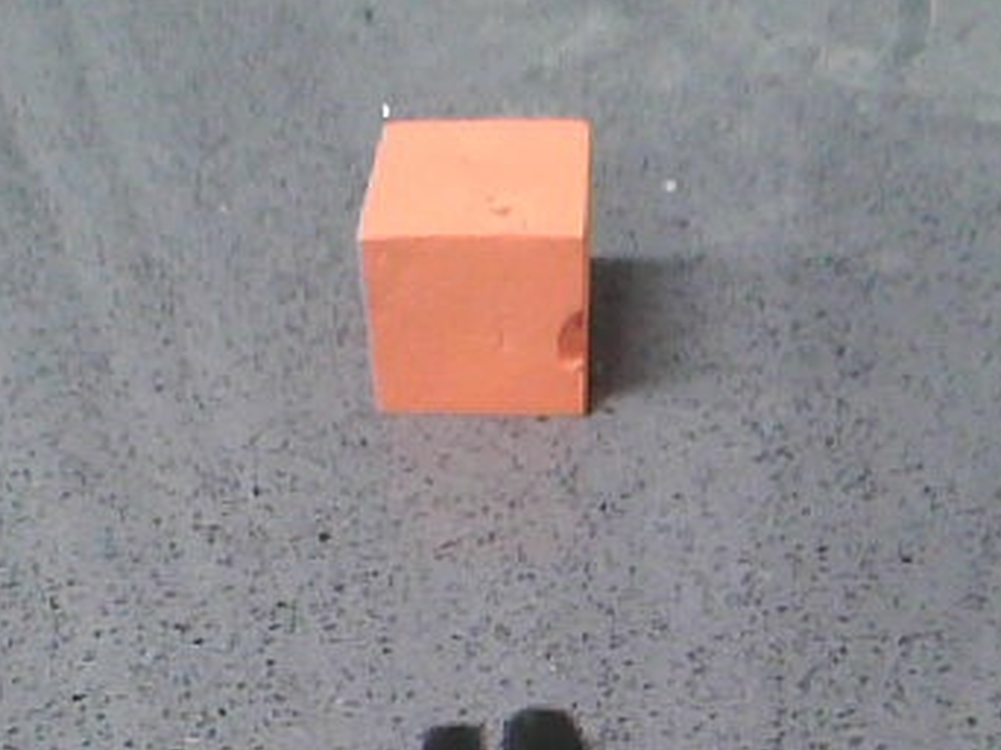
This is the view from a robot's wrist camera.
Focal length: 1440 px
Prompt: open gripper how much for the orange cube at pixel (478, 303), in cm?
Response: Approx. 6.0 centimetres

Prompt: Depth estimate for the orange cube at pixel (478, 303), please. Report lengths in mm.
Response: Approx. 383 millimetres

